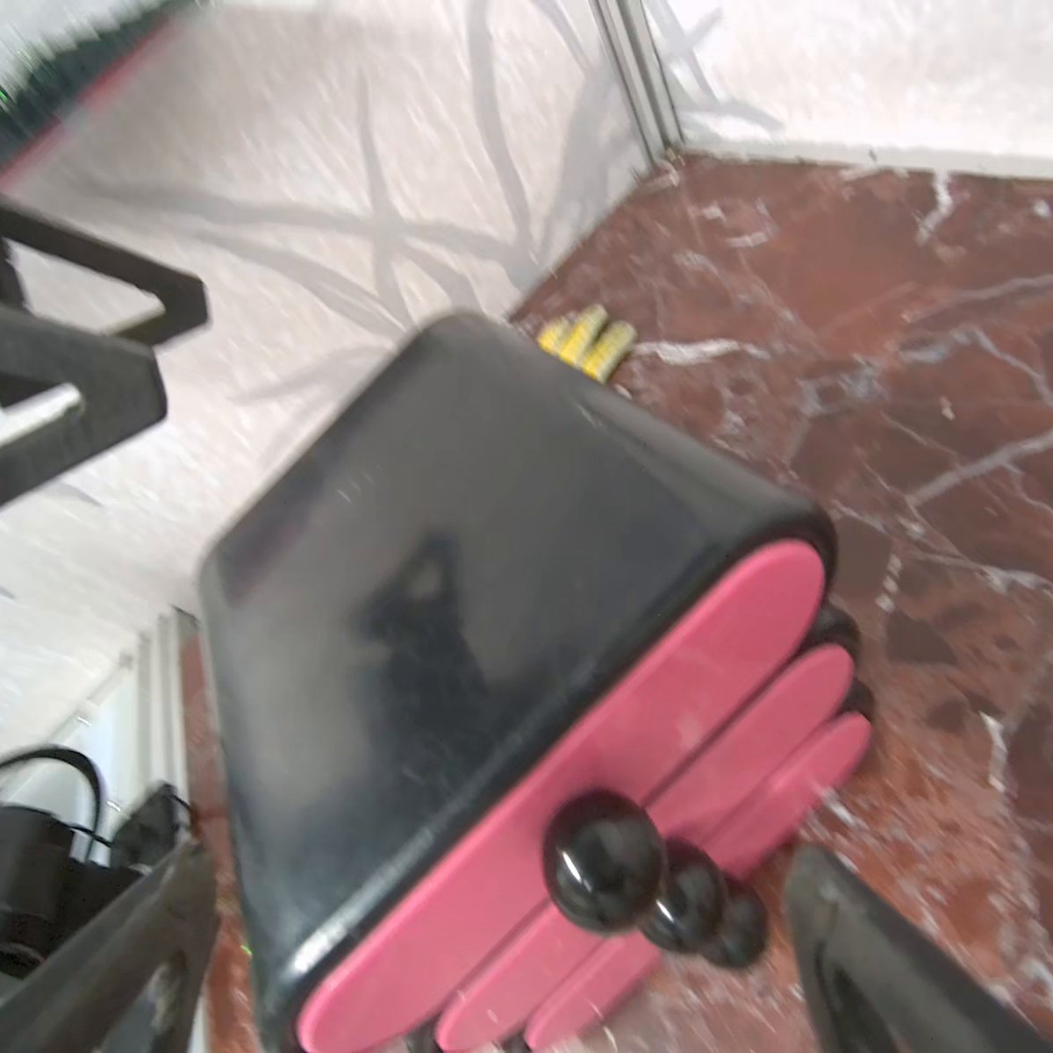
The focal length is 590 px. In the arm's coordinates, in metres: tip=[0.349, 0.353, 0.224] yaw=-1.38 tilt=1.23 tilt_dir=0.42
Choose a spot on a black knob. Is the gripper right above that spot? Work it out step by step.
Black knob: at (604, 849)
Going straight down, the gripper lands at: (634, 924)
Error right in the image ≈ -0.002 m
Error up in the image ≈ 0.013 m
Image right, in the arm's axes = (cos(yaw), sin(yaw)) = (cos(-1.38), sin(-1.38)) = (0.190, -0.982)
Image up, in the arm's axes = (-sin(yaw), cos(yaw)) = (0.982, 0.190)
Move = error right × image right + error up × image up = -0.002 × (0.190, -0.982) + 0.013 × (0.982, 0.190) = (0.012, 0.004) m
Goal = tip + move = (0.349, 0.353) + (0.012, 0.004) = (0.361, 0.357) m
Distance to move = √(0.012² + 0.004²) = 0.013 m
Lined up (within 0.02 m)? 0.013 < 0.02, so yes
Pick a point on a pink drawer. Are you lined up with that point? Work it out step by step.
Pink drawer: at (733, 641)
Going straight down, the gripper lands at: (634, 924)
Error right in the image ≈ 0.037 m
Error up in the image ≈ 0.053 m
Image right, in the arm's axes = (cos(yaw), sin(yaw)) = (cos(-1.38), sin(-1.38)) = (0.190, -0.982)
Image up, in the arm's axes = (-sin(yaw), cos(yaw)) = (0.982, 0.190)
Move = error right × image right + error up × image up = 0.037 × (0.190, -0.982) + 0.053 × (0.982, 0.190) = (0.059, -0.026) m
Goal = tip + move = (0.349, 0.353) + (0.059, -0.026) = (0.408, 0.327) m
Distance to move = √(0.059² + (-0.026)²) = 0.064 m
Lined up (within 0.02 m)? 0.064 ≥ 0.02, so no
